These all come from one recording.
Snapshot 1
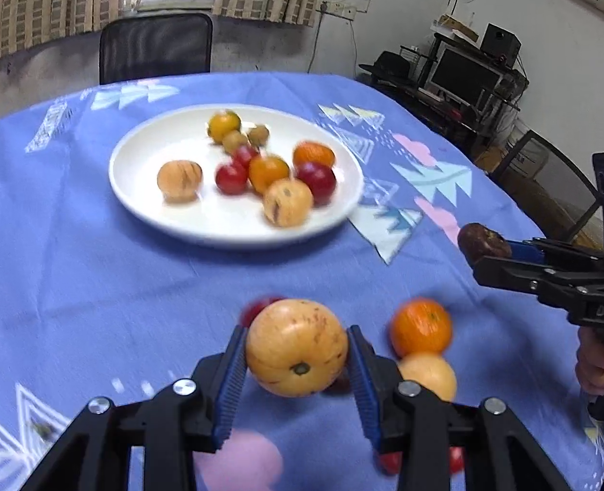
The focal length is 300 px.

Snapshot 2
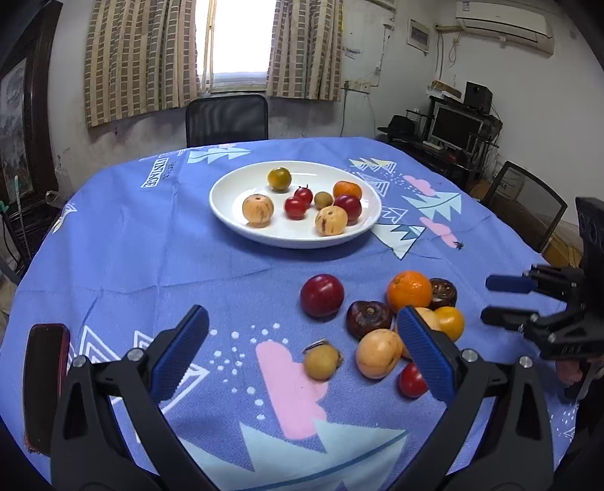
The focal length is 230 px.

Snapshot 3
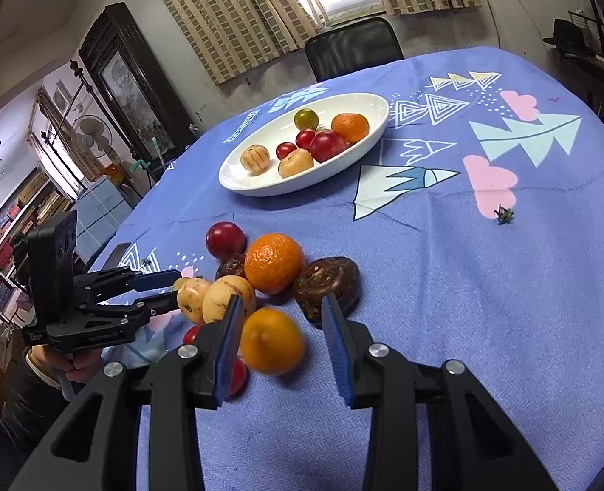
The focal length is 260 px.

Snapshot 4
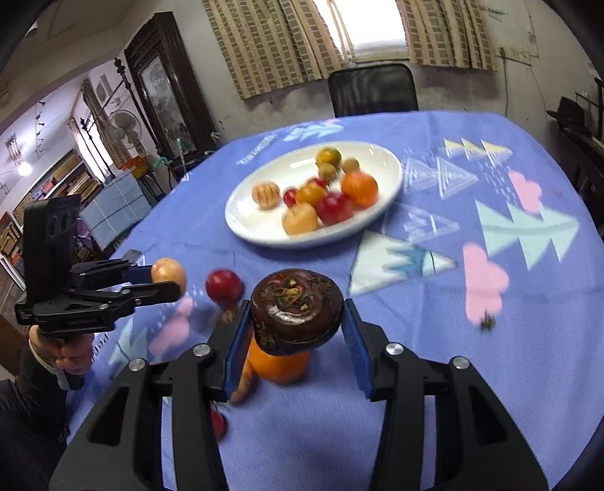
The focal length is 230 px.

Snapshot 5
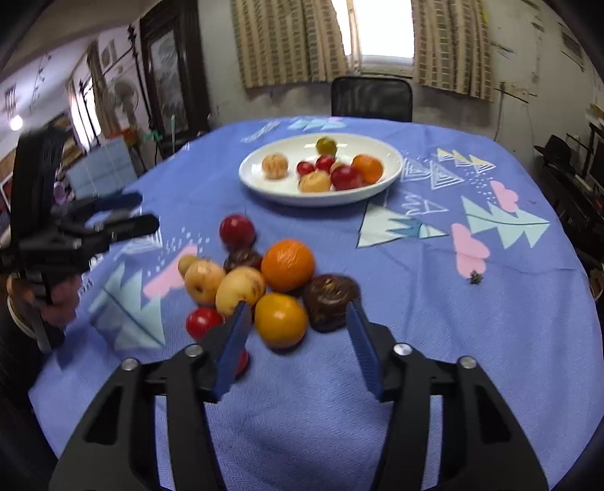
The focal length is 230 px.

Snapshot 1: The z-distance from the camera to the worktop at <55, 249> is 7.2 inches.
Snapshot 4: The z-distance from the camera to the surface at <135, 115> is 57.1 inches.
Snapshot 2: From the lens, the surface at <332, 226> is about 11.0 inches away.
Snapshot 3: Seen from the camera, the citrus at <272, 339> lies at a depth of 5.2 inches.
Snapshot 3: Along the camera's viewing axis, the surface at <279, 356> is 5.2 inches out.
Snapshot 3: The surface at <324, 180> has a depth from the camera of 10.4 inches.
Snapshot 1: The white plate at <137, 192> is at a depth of 9.4 inches.
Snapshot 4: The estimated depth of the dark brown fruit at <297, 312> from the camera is 4.0 inches.
